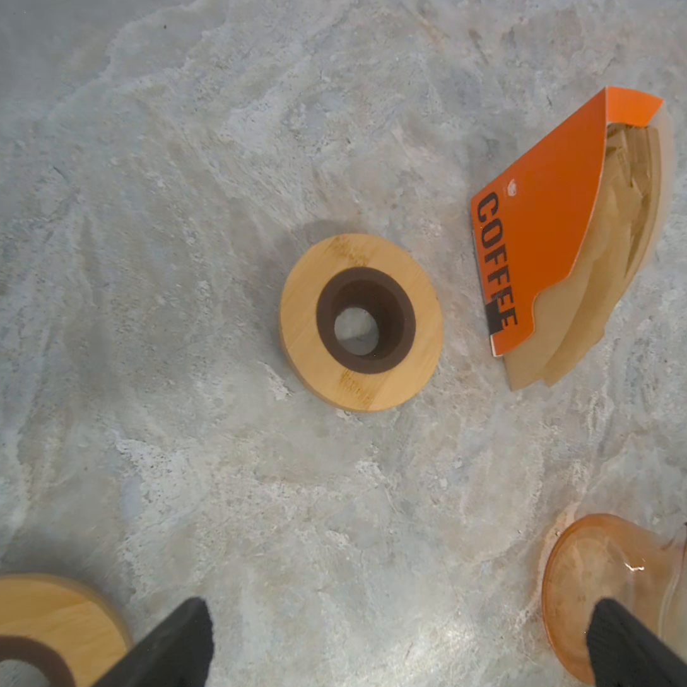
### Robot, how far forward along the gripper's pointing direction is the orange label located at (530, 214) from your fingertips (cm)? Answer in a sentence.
Looking down the gripper's axis, the fingertips are behind the orange label located at (530, 214) by 21.7 centimeters.

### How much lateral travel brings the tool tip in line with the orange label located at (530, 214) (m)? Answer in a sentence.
Measured sideways from the fingers, the position of the orange label located at (530, 214) is 0.082 meters right.

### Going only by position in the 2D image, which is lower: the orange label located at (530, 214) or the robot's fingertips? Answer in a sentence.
The robot's fingertips are lower in the 2D image.

